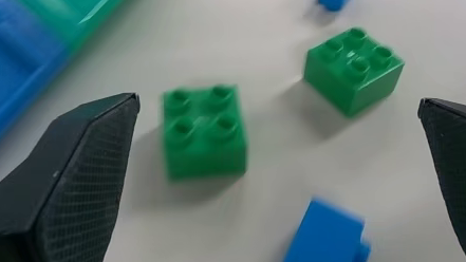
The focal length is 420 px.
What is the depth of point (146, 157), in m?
0.178
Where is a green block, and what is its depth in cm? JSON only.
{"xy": [350, 69], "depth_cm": 18.6}
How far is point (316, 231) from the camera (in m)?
0.138
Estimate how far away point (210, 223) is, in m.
0.157
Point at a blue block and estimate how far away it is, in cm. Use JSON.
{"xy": [327, 246], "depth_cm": 13.4}
